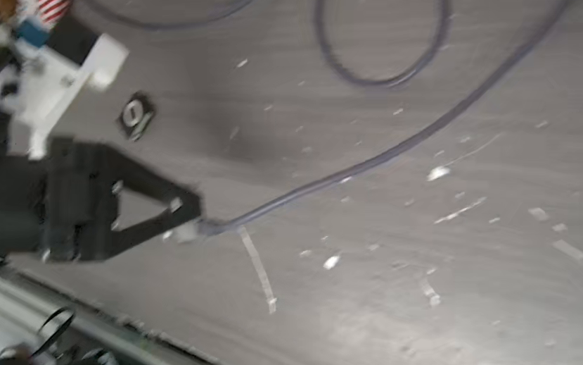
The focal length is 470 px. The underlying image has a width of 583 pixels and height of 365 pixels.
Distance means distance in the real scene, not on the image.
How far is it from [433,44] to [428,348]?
19.6 centimetres

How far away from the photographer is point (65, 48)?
0.292 meters

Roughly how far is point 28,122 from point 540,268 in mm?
321

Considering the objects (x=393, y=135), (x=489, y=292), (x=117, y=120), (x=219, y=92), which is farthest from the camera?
(x=117, y=120)

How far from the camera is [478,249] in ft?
1.011

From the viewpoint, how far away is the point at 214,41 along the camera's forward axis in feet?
1.414

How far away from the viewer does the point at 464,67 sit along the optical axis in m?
0.308

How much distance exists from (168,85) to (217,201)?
122mm

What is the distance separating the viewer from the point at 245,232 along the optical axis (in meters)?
0.420

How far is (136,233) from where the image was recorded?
298 millimetres

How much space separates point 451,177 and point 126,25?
368 millimetres

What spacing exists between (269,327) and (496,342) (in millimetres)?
186

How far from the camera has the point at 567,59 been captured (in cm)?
27.5

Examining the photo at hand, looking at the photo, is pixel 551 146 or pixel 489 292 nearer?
pixel 551 146

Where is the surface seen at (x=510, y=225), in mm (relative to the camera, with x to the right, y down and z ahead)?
(138, 25, 296)

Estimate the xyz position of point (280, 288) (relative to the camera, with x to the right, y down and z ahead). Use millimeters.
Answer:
(-9, 84, 402)

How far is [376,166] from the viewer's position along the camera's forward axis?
1.136 feet

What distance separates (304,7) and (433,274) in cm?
21.4

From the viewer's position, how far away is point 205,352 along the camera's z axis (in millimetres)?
456

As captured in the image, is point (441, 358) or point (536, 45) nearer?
point (536, 45)

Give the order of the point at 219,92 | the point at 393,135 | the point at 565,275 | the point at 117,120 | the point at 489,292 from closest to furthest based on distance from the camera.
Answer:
the point at 565,275, the point at 489,292, the point at 393,135, the point at 219,92, the point at 117,120

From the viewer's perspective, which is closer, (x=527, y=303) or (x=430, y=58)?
(x=527, y=303)

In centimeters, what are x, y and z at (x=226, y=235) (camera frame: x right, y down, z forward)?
(-6.0, 4.5, 43.4)
